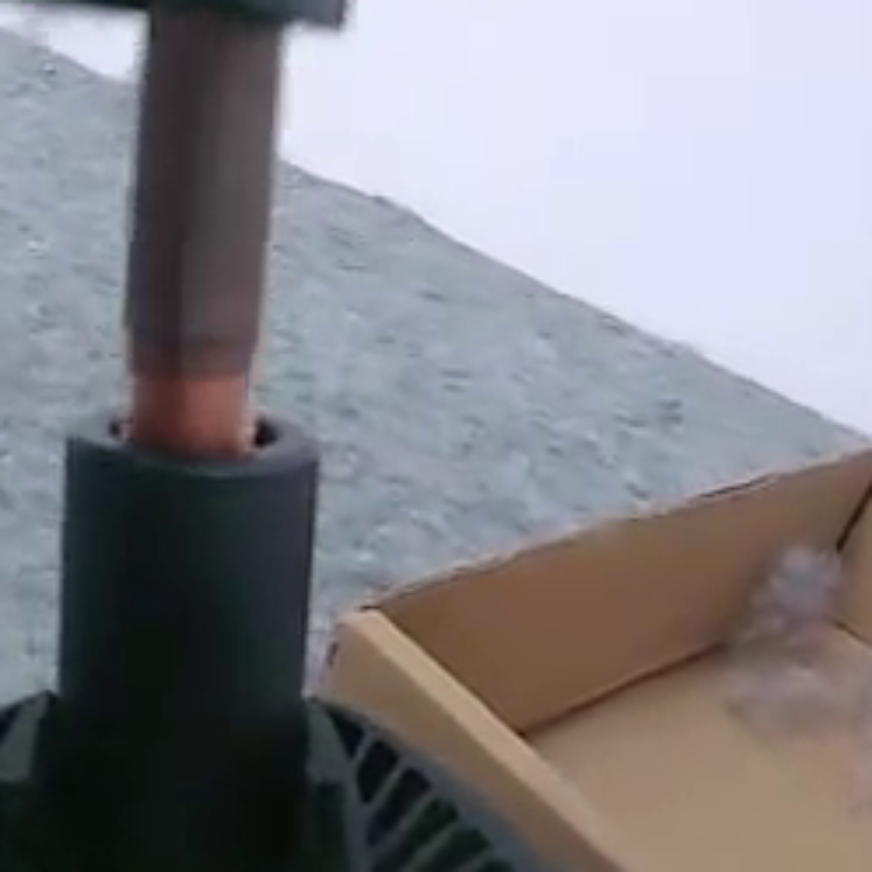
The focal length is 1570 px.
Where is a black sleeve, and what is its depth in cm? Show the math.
Location: (180, 625)
Opposite edges: (56, 666), (301, 680)
Apparent size = √((301 - 56)² + (680 - 666)²) = 245 px
True size ≈ 1.9 cm
Depth = focal length · true size / apparent size = 1570 · 1.9 / 245 = 12.2 cm
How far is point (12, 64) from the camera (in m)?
0.524
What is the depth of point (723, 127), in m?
0.441
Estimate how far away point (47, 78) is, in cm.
52.0
